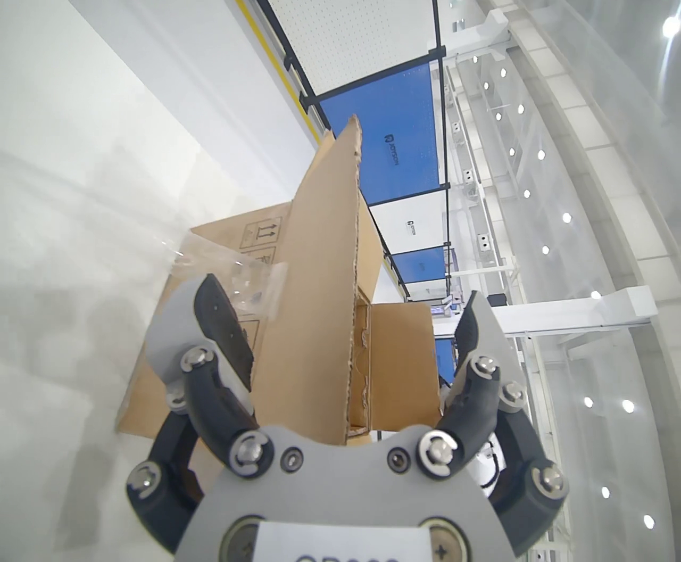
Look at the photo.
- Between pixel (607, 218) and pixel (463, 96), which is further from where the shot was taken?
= pixel (463, 96)
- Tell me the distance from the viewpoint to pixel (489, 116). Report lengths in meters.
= 8.46
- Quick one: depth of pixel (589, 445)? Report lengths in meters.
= 6.37
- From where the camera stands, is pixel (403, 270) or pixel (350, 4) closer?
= pixel (350, 4)
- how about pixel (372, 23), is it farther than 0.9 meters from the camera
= Yes
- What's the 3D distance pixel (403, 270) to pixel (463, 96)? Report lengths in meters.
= 7.83
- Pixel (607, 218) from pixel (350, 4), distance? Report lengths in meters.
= 8.27
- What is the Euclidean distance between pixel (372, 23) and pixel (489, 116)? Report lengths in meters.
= 9.20
